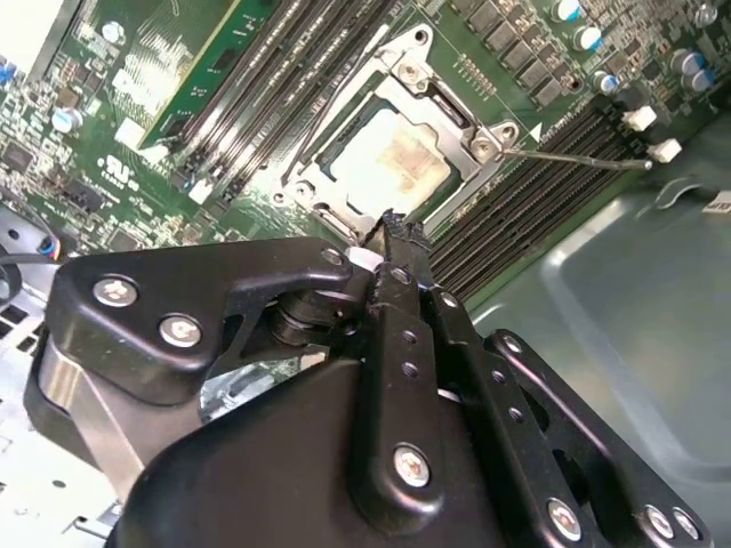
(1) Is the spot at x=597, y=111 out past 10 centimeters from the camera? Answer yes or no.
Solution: yes
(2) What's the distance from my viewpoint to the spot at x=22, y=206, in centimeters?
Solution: ~22.0 centimeters
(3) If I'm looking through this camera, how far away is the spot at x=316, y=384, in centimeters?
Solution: ~7.8 centimeters
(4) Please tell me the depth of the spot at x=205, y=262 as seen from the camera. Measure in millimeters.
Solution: ~88 millimeters
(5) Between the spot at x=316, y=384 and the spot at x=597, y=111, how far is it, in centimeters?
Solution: ~18.0 centimeters
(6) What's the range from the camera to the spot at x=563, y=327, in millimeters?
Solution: ~197 millimeters
